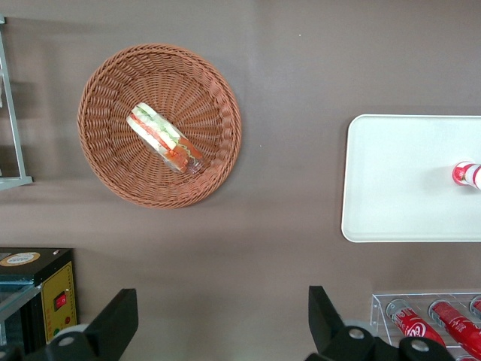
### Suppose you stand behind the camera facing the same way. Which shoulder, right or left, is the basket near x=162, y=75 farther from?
Right

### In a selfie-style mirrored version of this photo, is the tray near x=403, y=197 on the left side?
Yes

